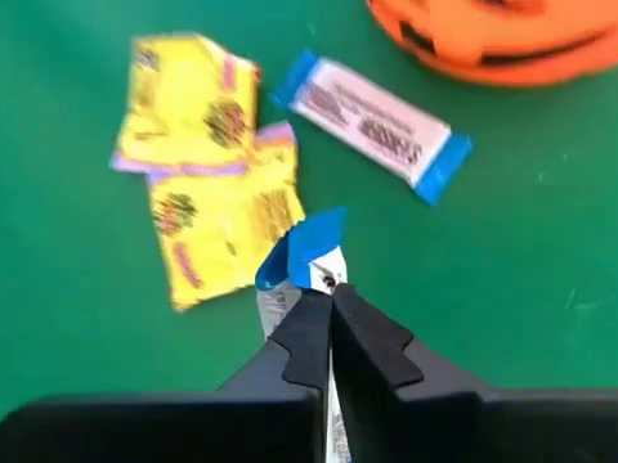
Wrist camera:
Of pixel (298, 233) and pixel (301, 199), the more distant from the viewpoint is pixel (301, 199).
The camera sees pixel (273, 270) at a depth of 108 mm.
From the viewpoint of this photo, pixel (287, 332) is 74 mm away.
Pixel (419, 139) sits 191 mm from the camera.
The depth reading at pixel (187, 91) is 216 mm.
